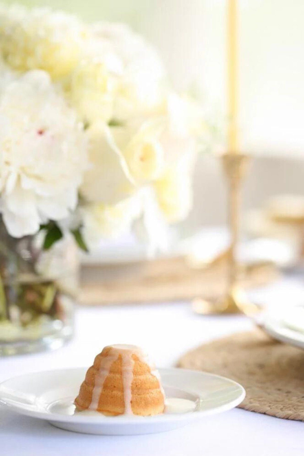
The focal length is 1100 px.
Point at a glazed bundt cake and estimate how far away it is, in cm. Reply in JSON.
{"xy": [122, 383], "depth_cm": 83.9}
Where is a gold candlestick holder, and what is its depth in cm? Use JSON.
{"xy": [233, 287], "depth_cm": 140.5}
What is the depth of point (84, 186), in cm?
108.5
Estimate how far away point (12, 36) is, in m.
1.08
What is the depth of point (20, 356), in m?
1.10
